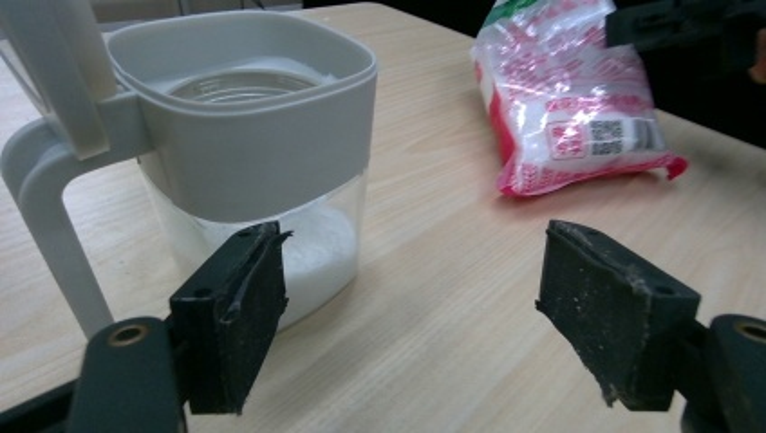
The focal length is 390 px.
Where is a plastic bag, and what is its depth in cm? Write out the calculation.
Position in the image: (562, 85)
Opposite edges: (485, 101), (646, 81)
Apparent size = √((646 − 485)² + (101 − 81)²) = 162 px
Real size ≈ 11.9 cm
Distance = focal length × real size / apparent size = 390 × 11.9 / 162 = 28.6 cm
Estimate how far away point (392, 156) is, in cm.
27.9
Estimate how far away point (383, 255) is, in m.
0.206
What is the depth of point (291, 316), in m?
0.162
